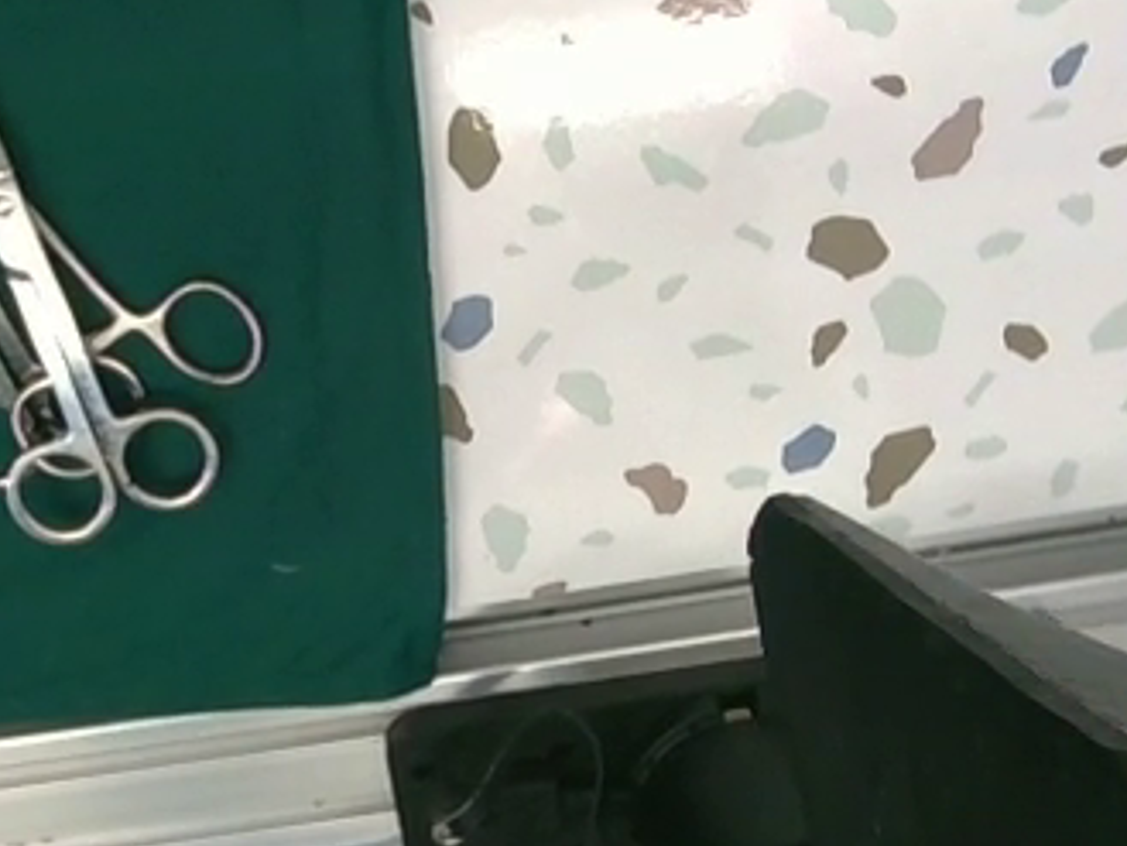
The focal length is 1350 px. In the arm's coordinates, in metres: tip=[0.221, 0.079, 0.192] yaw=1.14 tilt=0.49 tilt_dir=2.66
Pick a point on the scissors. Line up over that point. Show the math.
Scissors: pixel (39, 320)
Going straight down, the gripper lands at: (351, 153)
Error right in the picture ~ -0.076 m
Error up in the picture ~ -0.038 m
Picture right, in the arm's axes = (cos(yaw), sin(yaw)) = (cos(1.14), sin(1.14)) = (0.418, 0.909)
Picture up, in the arm's axes = (-sin(yaw), cos(yaw)) = (-0.909, 0.418)
Move = error right * picture right + error up * picture up = -0.076 * (0.418, 0.909) + (-0.038) * (-0.909, 0.418) = (0.003, -0.085) m
Goal = tip + move = (0.221, 0.079) + (0.003, -0.085) = (0.224, -0.006) m
Distance to move = sqrt(0.003**2 + (-0.085)**2) = 0.085 m
Already lined up (within 0.02 m)? 0.085 >= 0.02, so no
